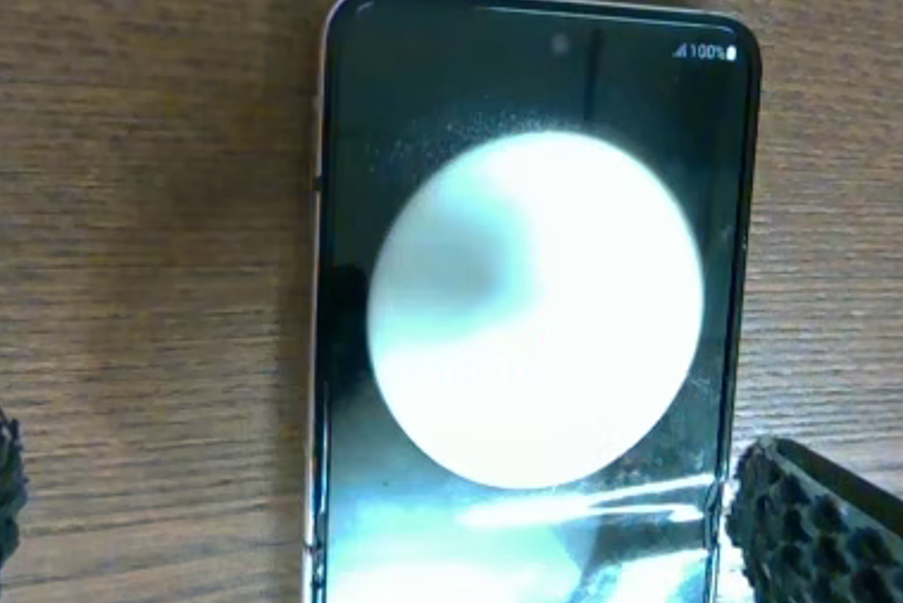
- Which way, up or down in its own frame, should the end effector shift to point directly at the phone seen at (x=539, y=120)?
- up
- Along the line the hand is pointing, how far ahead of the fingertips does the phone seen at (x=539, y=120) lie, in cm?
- 4.1 centimeters
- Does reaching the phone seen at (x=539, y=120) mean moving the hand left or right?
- right
